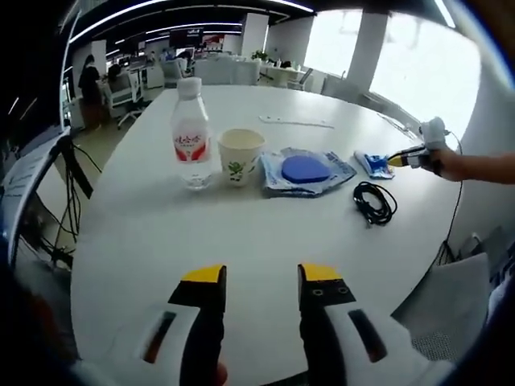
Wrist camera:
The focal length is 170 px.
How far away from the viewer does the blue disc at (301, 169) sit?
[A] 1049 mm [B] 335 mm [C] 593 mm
B
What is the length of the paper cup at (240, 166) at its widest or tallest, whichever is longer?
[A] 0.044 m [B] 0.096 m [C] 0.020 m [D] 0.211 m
B
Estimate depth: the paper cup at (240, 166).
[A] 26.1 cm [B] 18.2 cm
A
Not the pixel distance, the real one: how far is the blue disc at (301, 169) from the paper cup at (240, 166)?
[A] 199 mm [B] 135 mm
B
